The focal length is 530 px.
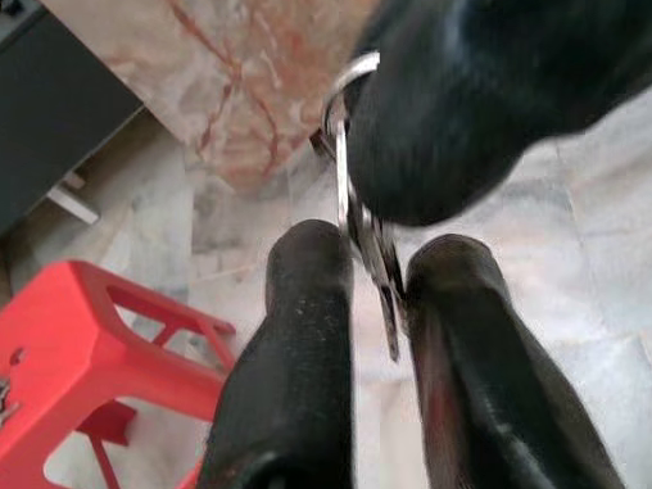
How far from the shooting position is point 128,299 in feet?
3.052

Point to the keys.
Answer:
(372,261)

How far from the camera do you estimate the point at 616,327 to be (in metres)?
0.790

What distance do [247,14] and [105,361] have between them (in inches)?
22.67

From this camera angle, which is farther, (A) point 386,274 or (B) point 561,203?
(B) point 561,203

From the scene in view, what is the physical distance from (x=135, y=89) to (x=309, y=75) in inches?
12.22

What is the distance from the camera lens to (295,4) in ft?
2.875

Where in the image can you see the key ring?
(342, 148)

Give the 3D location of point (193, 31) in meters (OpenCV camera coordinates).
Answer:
(-0.210, -0.338, 0.818)

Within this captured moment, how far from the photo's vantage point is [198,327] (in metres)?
1.070

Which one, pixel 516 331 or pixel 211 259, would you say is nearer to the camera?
pixel 516 331

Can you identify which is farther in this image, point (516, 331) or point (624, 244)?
point (624, 244)

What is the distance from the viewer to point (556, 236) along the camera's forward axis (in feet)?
2.996

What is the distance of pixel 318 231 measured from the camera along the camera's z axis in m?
0.093

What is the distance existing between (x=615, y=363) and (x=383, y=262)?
0.818m

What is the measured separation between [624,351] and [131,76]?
868mm

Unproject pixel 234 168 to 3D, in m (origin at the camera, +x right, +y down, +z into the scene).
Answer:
(-0.172, -0.142, 0.975)

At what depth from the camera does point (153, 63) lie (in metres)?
0.813

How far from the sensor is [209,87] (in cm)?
87.6
